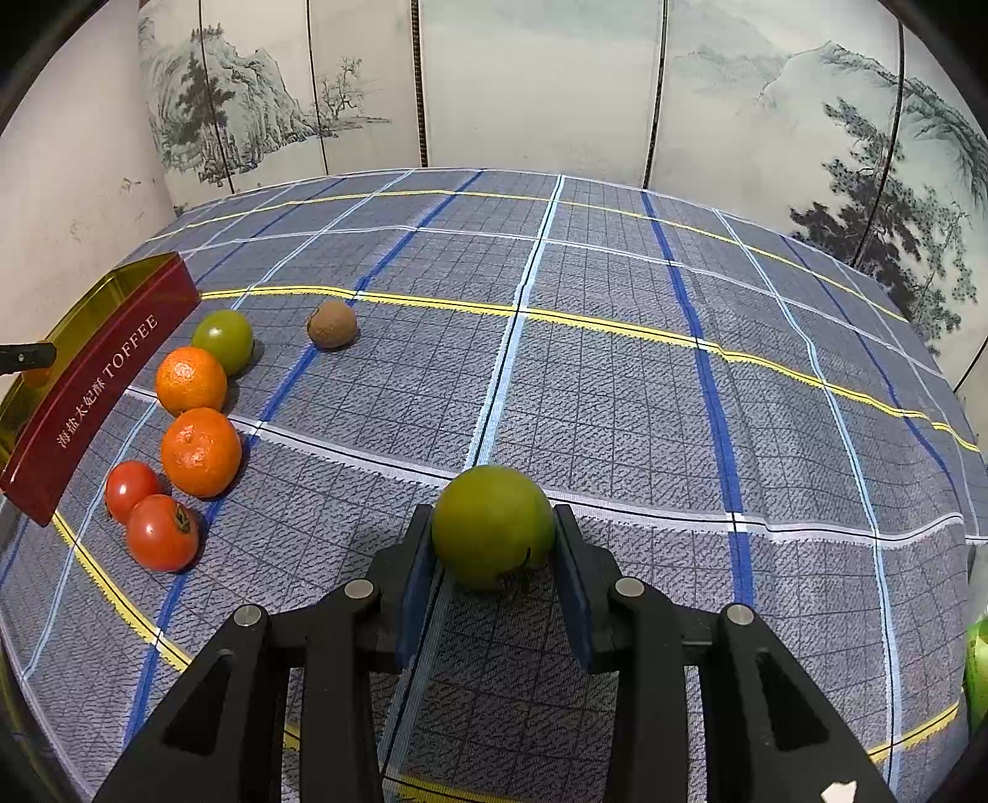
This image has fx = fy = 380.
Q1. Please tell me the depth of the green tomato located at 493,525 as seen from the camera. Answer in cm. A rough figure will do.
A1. about 9cm

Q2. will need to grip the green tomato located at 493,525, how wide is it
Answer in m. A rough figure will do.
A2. about 0.03m

